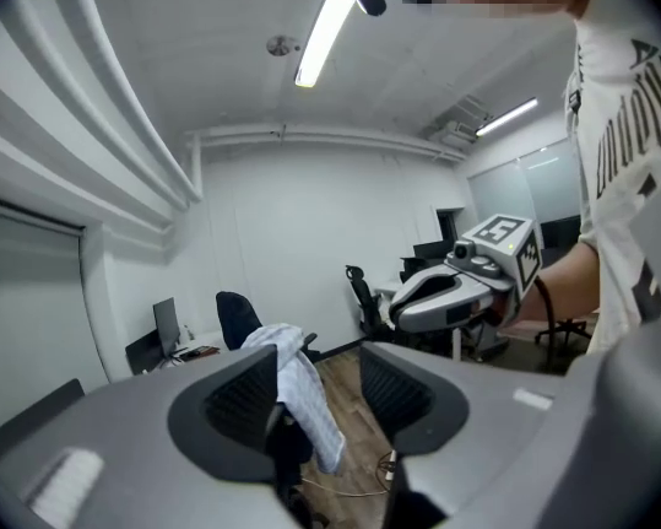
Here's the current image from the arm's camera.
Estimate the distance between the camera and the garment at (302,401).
18 centimeters
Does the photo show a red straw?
No
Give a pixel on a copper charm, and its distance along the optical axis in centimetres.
No copper charm visible
